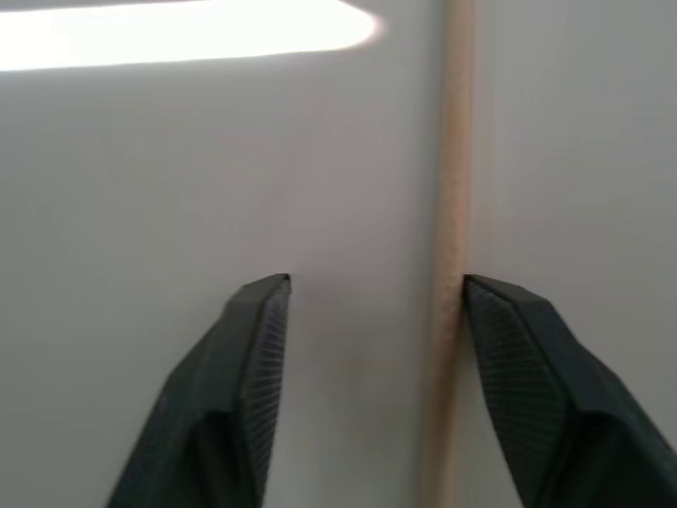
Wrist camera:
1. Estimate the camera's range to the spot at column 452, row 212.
About 4.0 in from the camera.
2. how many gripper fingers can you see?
two
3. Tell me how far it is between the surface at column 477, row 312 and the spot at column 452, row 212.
Straight line: 1.0 in.
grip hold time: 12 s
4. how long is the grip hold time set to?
The grip hold time is 12 s.
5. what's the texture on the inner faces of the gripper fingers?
They're covered in fine parallel ridges.
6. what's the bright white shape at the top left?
a light or its reflection
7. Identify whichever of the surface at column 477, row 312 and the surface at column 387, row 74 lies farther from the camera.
The surface at column 387, row 74 lies farther out.
